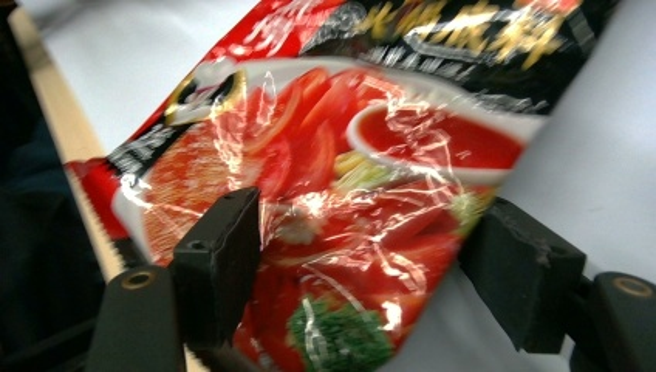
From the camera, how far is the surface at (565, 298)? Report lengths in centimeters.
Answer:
Around 6.2 centimeters.
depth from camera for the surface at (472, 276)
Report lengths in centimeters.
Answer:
That's 8.8 centimeters.
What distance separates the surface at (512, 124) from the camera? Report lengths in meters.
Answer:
Its depth is about 0.093 meters.
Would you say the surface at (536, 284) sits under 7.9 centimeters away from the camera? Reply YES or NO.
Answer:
YES.
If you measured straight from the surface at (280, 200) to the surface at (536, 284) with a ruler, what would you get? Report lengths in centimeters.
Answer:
About 6.1 centimeters, straight-line.
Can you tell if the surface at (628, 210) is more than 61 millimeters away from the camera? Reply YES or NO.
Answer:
YES.
